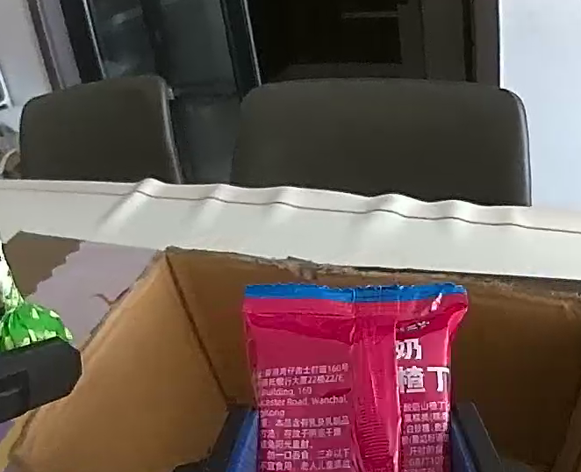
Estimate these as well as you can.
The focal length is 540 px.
Is the gap between the camera and the spot at x=320, y=141 smaller than 0.9 m?
(1) Yes
(2) No
Answer:
1
Range to the spot at x=463, y=65?
(1) 1.4 m
(2) 2.9 m
Answer:
1
Tell me: the spot at x=189, y=34 or the spot at x=267, y=228, which is nearer the camera?
(1) the spot at x=267, y=228
(2) the spot at x=189, y=34
Answer:
1
Depth reading at the spot at x=211, y=28?
(1) 1.6 m
(2) 0.9 m
(3) 0.5 m
(4) 2.9 m
Answer:
1
Distance of the spot at x=432, y=3 from the lens?
(1) 1.4 m
(2) 0.3 m
(3) 0.6 m
Answer:
1
Tell me how far into the scene the spot at x=371, y=86 sits, measured from the camera.
(1) 0.4 m
(2) 0.6 m
(3) 1.0 m
Answer:
2
